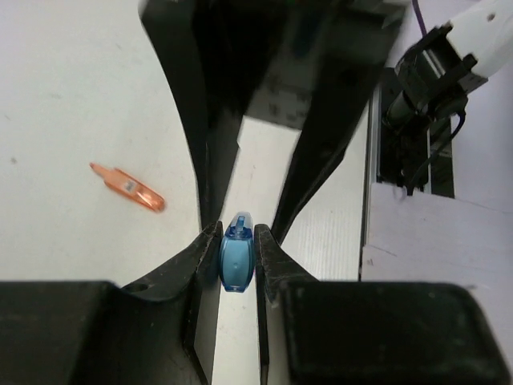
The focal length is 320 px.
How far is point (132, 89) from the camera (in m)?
0.474
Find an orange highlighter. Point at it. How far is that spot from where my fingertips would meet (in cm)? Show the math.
Where the fingertips would meet: at (239, 230), depth ≈ 14.9 cm
Orange highlighter: at (125, 184), depth ≈ 40.8 cm
Forward = object depth - fingertip depth = 40.8 - 14.9 = 25.9 cm
Right of the fingertips ≈ -15.7 cm
Down from the fingertips ≈ -3.0 cm
Straight-line distance = √(forward² + right² + down²) = √(25.9² + (-15.7)² + (-3.0)²) = 30.4 cm
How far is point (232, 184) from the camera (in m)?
0.429
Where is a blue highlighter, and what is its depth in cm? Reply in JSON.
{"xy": [237, 246], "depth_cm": 11.9}
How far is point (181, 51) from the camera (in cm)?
11.5
